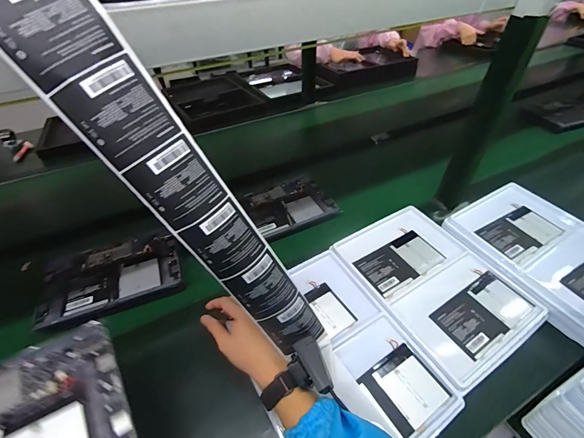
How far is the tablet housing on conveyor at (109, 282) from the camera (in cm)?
59.6
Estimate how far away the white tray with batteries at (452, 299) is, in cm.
57.4
